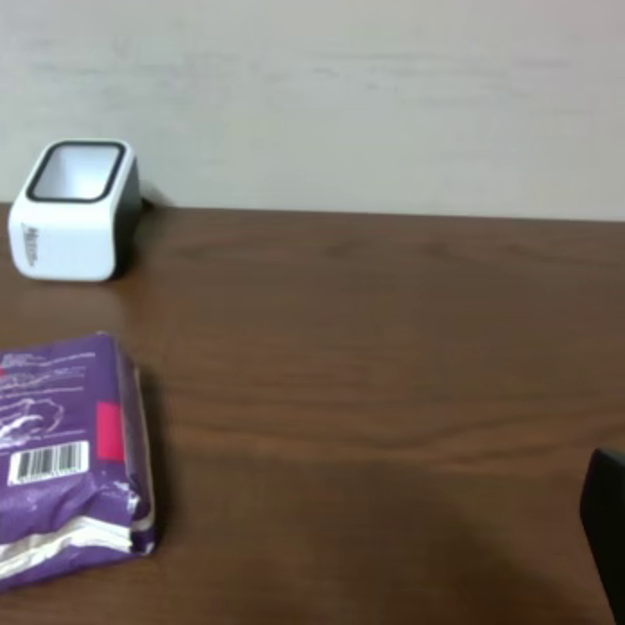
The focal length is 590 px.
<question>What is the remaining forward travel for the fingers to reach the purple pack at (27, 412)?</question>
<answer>14.9 cm along the approach axis.</answer>
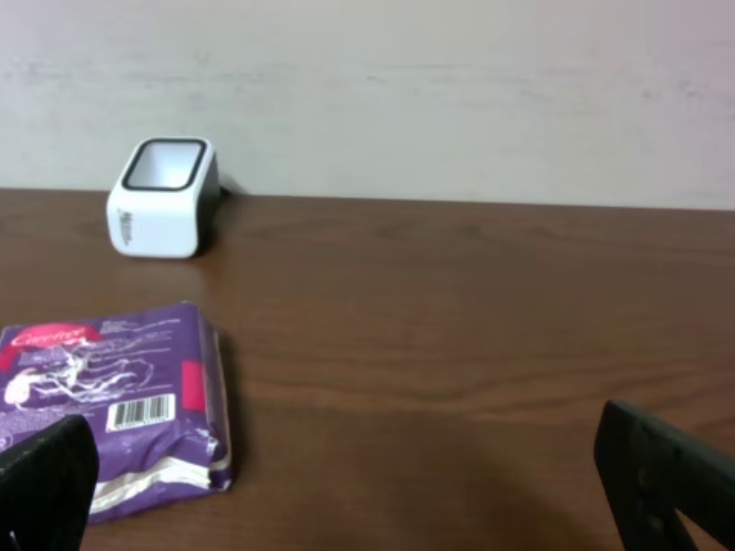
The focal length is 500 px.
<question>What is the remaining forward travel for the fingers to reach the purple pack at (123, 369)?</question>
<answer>14.9 cm along the approach axis.</answer>
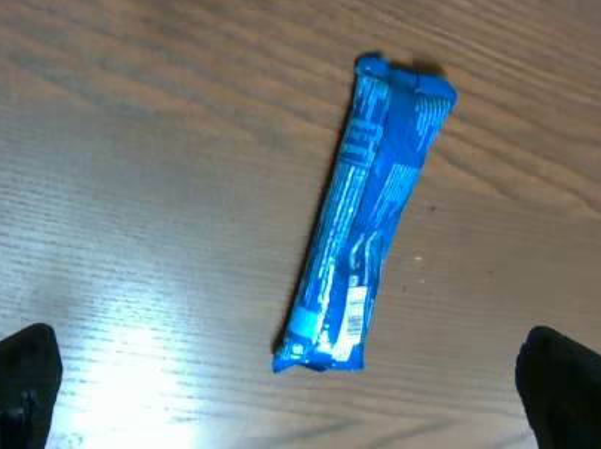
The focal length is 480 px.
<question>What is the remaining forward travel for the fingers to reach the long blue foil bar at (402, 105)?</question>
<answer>19.0 cm along the approach axis.</answer>
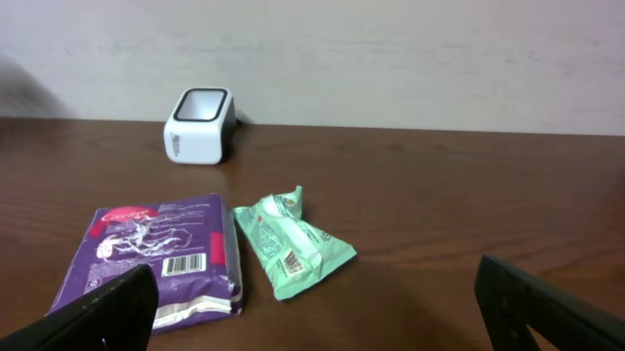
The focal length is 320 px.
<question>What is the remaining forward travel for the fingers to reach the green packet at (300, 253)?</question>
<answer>15.8 cm along the approach axis.</answer>
